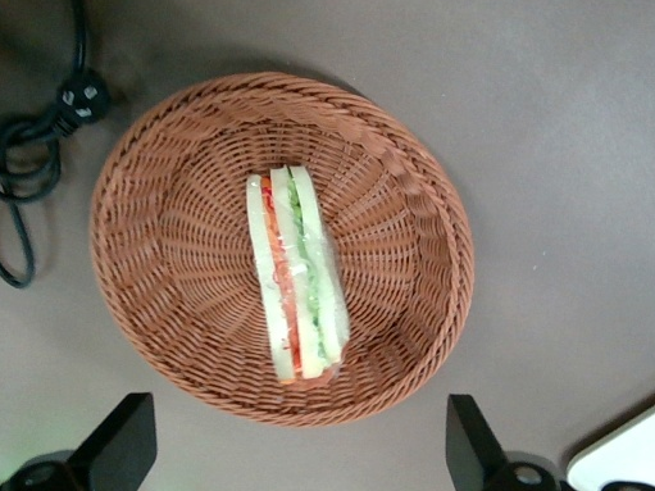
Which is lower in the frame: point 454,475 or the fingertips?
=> In the frame, point 454,475 appears lower than the fingertips.
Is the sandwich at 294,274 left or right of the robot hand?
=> Left, I think.
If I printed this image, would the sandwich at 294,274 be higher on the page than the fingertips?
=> Yes.
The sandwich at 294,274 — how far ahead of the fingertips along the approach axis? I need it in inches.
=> 6.6 in along the approach axis.
